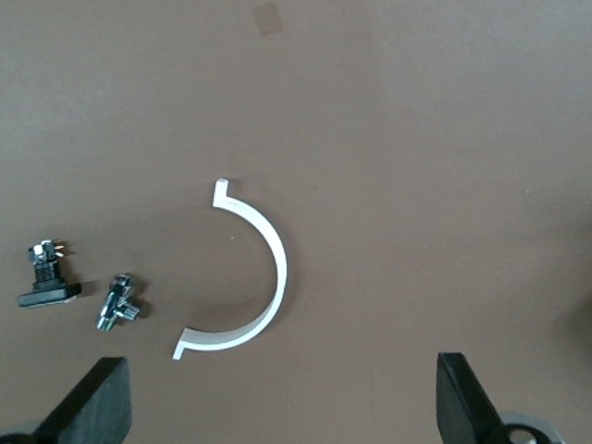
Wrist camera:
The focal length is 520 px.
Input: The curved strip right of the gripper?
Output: nope
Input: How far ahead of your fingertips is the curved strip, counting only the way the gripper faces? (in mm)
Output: 372 mm
